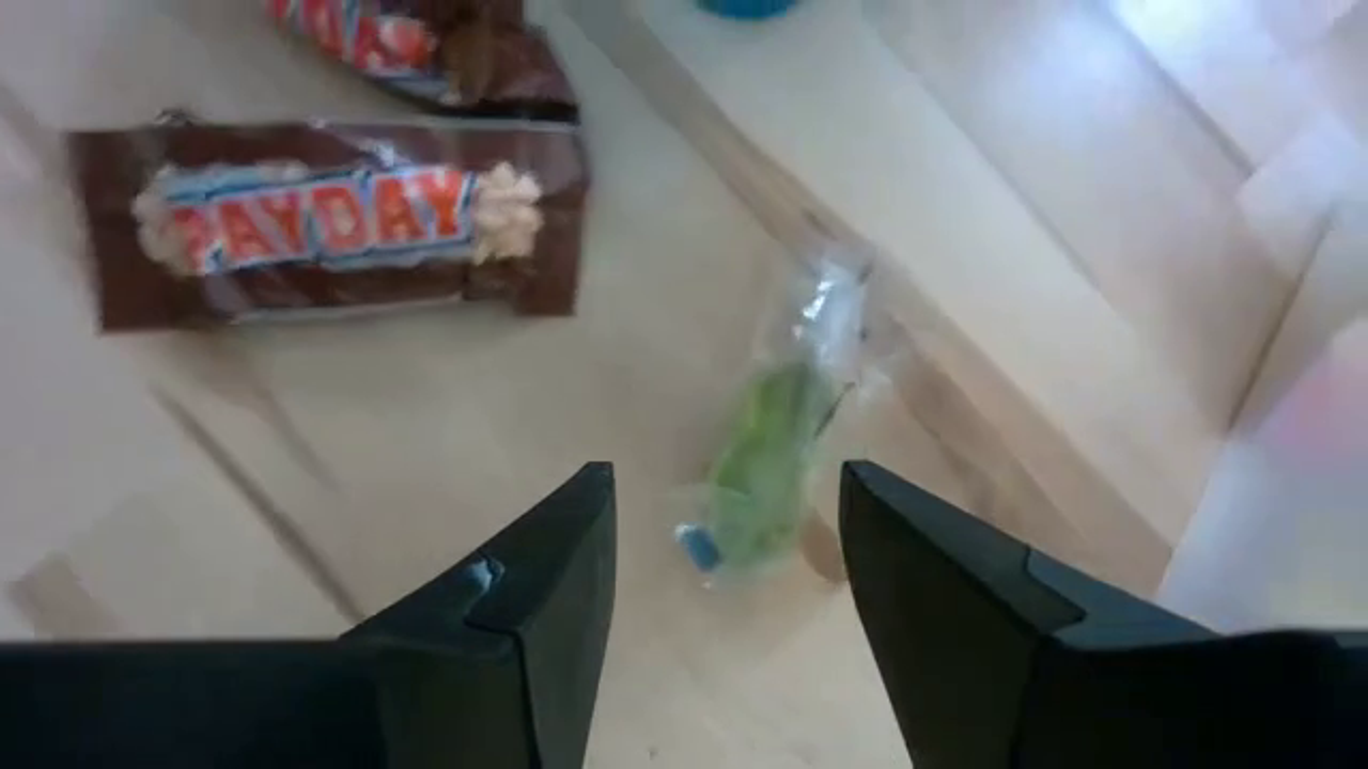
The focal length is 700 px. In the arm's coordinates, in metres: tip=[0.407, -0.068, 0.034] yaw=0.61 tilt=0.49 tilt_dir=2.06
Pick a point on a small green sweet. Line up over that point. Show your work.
Small green sweet: pixel (762, 453)
Where the gripper would land: (720, 491)
Error right in the image: about 0.009 m
Error up in the image: about 0.009 m
Image right, in the arm's axes = (cos(yaw), sin(yaw)) = (cos(0.61), sin(0.61)) = (0.820, 0.573)
Image up, in the arm's axes = (-sin(yaw), cos(yaw)) = (-0.573, 0.820)
Move = error right * image right + error up * image up = 0.009 * (0.820, 0.573) + 0.009 * (-0.573, 0.820) = (0.002, 0.013) m
Target = tip + move = (0.407, -0.068) + (0.002, 0.013) = (0.409, -0.055) m
Length of the move = sqrt(0.002^2 + 0.013^2) = 0.013 m
Lined up before the move (within 0.02 m)? 0.013 < 0.02, so yes
